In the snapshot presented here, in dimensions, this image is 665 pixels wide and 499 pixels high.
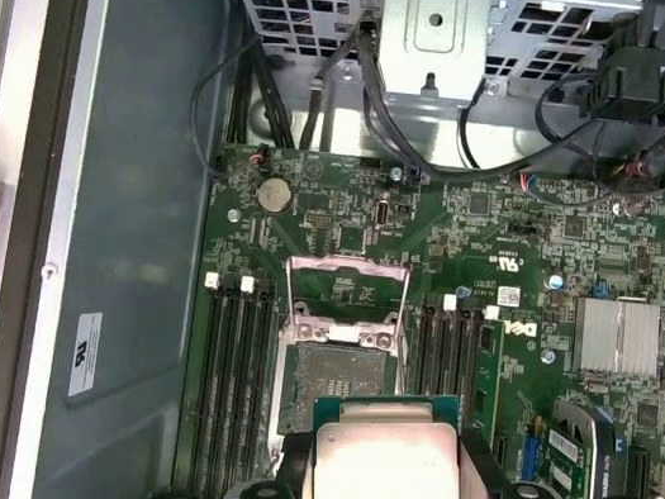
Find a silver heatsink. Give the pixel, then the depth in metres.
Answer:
(620, 336), 0.278 metres

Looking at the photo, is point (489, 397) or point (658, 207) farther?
point (658, 207)

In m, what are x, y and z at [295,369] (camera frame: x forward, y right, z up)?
(0.294, -0.021, -0.070)

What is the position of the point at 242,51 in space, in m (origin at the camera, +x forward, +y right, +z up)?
(0.297, -0.052, 0.116)

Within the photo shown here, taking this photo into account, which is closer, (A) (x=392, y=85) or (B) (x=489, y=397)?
(A) (x=392, y=85)

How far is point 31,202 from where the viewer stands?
0.514ft

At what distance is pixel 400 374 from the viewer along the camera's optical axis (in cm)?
29.1

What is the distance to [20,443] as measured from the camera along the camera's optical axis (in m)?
0.152

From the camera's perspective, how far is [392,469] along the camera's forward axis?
0.479 feet

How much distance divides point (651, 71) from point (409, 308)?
0.171 m

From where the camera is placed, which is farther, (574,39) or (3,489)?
(574,39)

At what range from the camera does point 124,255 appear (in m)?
0.216

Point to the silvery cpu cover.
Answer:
(348, 329)

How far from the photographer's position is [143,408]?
252 mm

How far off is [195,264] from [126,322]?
8.0 cm

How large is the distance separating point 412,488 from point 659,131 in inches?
10.58

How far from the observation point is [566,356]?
0.288 m

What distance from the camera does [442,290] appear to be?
0.970ft

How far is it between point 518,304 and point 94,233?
0.742 ft
